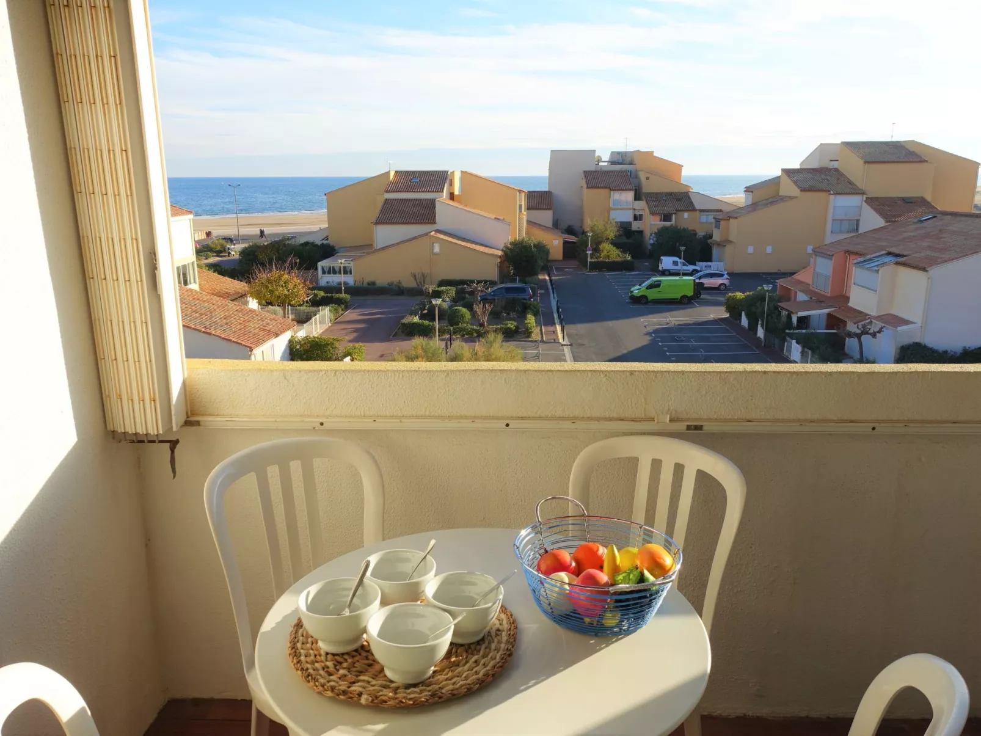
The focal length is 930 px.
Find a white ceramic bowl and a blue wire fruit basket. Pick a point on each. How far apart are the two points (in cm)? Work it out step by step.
White ceramic bowl: pixel (408, 640), depth ≈ 148.1 cm
Blue wire fruit basket: pixel (583, 598), depth ≈ 155.1 cm
Gap across the image ≈ 29.1 cm
Depth gap = 155.1 - 148.1 = 7.0 cm
Distance = sqrt(gap across the image^2 + depth gap^2) = sqrt(29.1^2 + 7.0^2) = 29.9 cm
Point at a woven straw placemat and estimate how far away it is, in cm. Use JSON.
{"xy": [390, 694], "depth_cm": 142.2}
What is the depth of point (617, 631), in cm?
159.5
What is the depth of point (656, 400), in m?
2.250
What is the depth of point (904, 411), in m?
2.216
